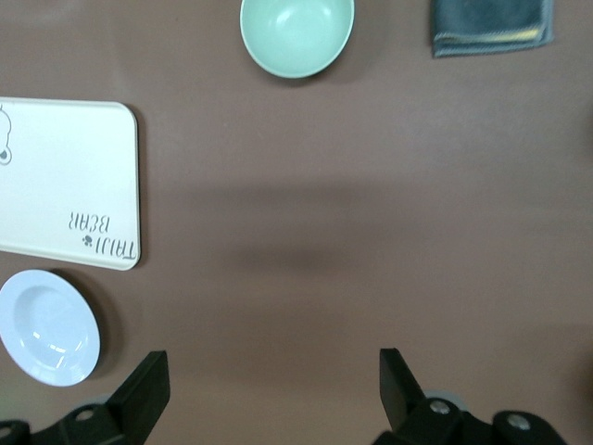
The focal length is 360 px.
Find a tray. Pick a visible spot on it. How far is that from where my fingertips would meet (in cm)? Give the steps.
Where the fingertips would meet: pixel (275, 354), depth ≈ 16.4 cm
Tray: pixel (69, 152), depth ≈ 58.0 cm
Ahead = object depth - fingertip depth = 58.0 - 16.4 = 41.6 cm
Right of the fingertips ≈ -36.4 cm
Down from the fingertips ≈ -17.6 cm
Distance = sqrt(ahead^2 + right^2 + down^2) = sqrt(41.6^2 + (-36.4)^2 + (-17.6)^2) = 58.0 cm
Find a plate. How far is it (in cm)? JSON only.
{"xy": [48, 324], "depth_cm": 65.4}
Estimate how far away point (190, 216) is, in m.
0.552
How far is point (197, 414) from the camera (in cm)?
62.3
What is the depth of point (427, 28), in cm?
42.7
